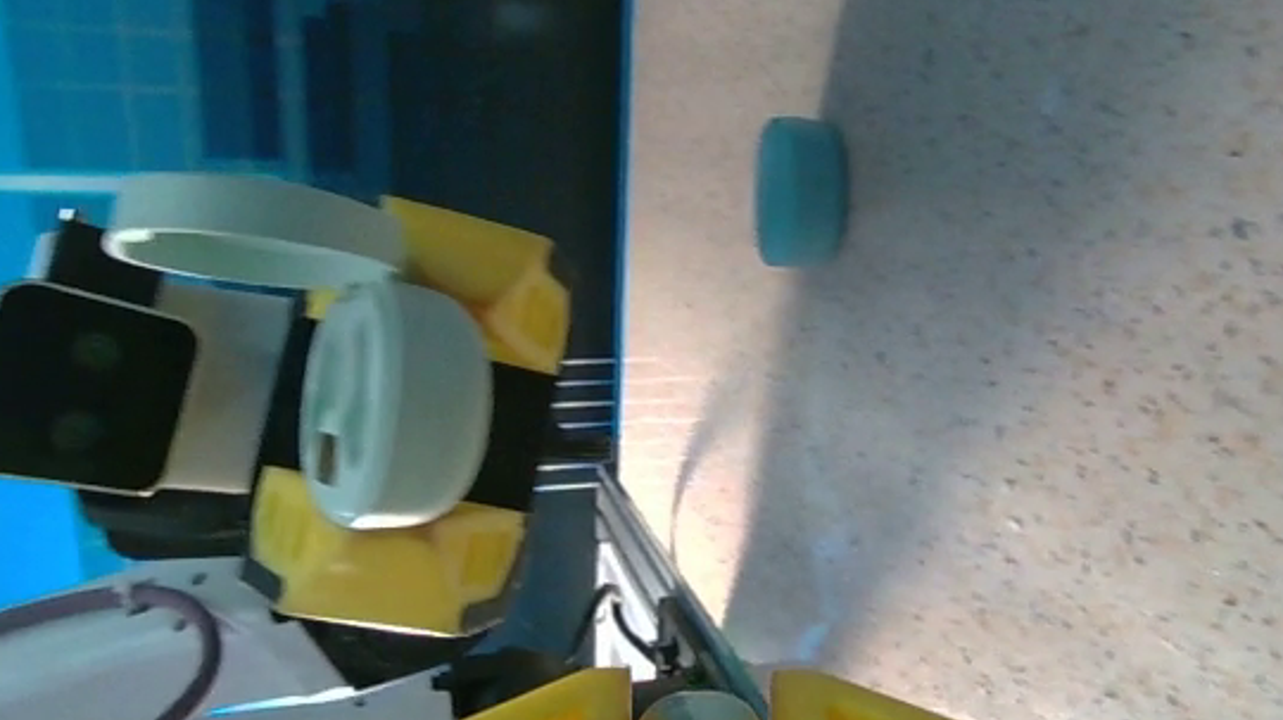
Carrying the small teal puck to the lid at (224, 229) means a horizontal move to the left in the frame.
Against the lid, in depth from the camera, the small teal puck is farther.
